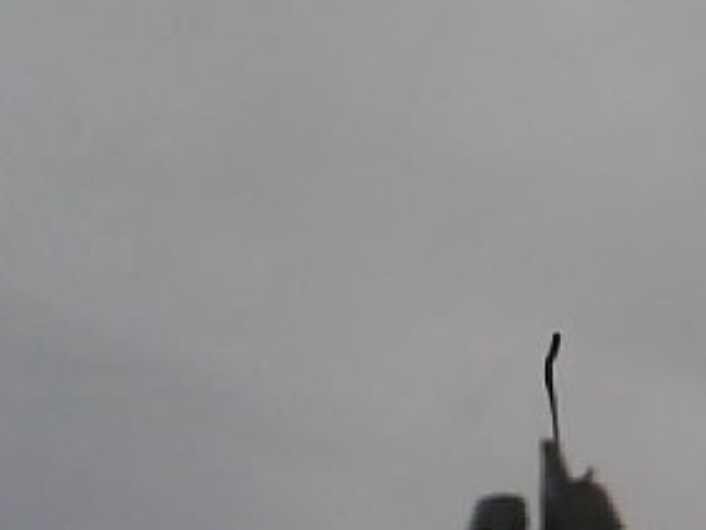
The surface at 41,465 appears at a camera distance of 55.6 centimetres.
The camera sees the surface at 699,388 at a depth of 36.6 centimetres.
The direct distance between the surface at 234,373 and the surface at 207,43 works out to 12.3 centimetres.
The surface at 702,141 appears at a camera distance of 35.0 centimetres.
